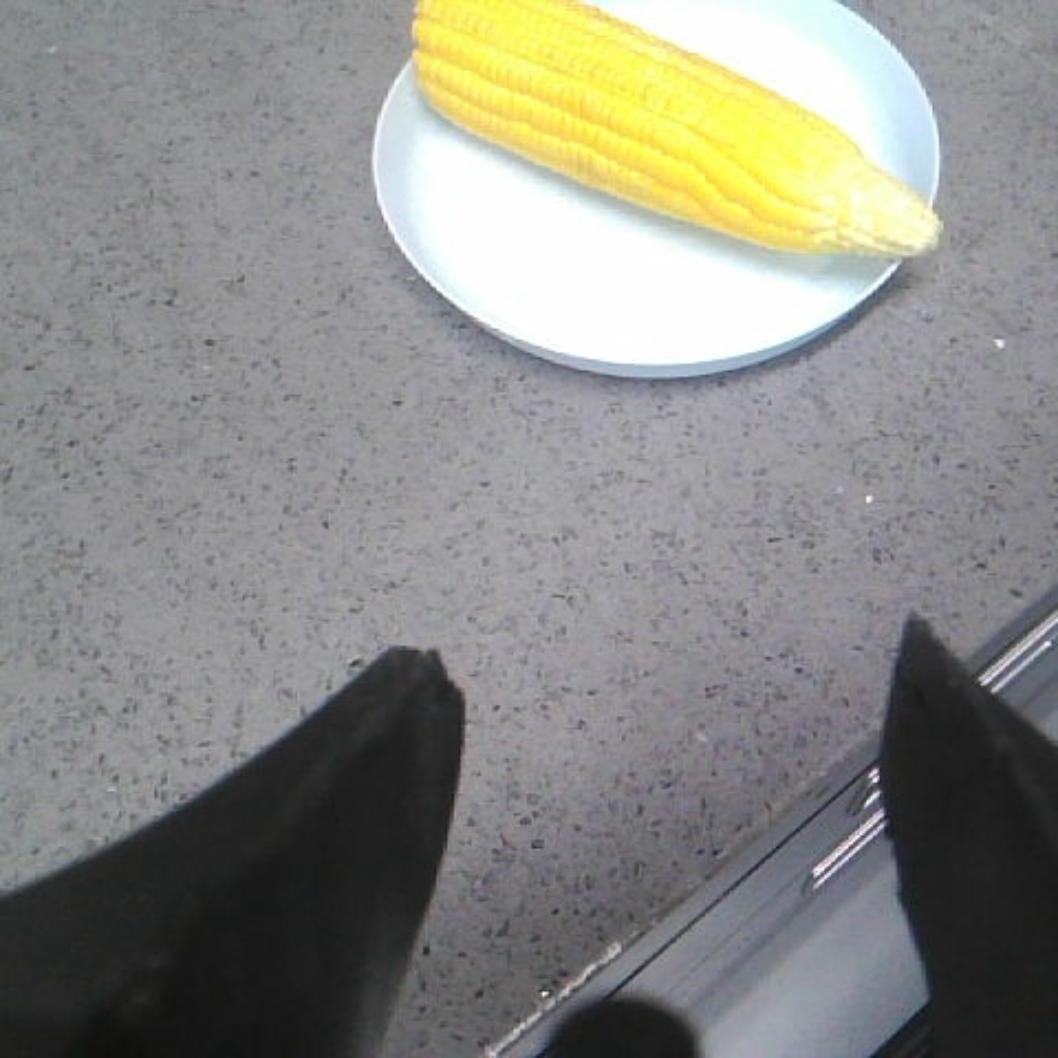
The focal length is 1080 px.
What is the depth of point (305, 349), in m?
0.338
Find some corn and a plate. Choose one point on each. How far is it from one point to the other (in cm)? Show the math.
Corn: at (560, 82), depth ≈ 33.3 cm
Plate: at (598, 285), depth ≈ 34.5 cm
Difference across the image ≈ 6.0 cm
Depth difference = 34.5 - 33.3 = 1.2 cm
Straight-line distance = sqrt(difference across the image^2 + depth difference^2) = sqrt(6.0^2 + 1.2^2) = 6.1 cm
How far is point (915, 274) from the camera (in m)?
0.353
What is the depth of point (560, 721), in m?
0.278
